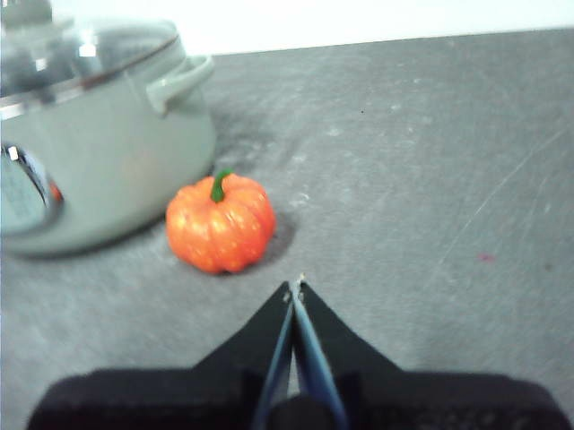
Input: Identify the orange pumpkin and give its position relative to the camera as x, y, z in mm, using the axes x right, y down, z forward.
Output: (-52, 4, 285)
